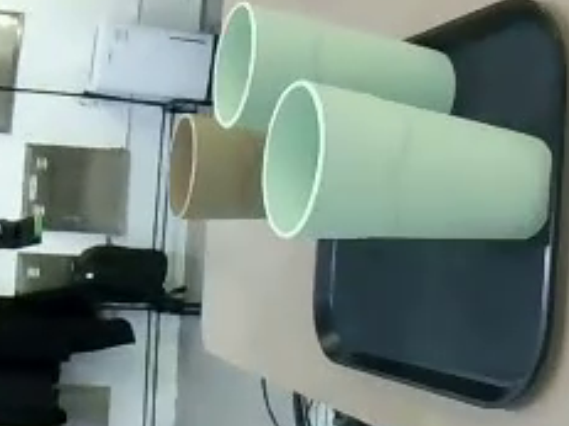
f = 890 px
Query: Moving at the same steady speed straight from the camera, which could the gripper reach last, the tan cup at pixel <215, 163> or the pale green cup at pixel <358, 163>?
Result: the tan cup
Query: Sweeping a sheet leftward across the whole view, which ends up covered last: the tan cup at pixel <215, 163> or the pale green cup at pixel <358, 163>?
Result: the tan cup
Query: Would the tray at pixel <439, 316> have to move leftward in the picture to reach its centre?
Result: yes
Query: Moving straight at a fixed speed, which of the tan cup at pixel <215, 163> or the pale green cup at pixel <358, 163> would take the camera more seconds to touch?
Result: the tan cup
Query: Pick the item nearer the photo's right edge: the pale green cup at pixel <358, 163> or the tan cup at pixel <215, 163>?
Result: the pale green cup
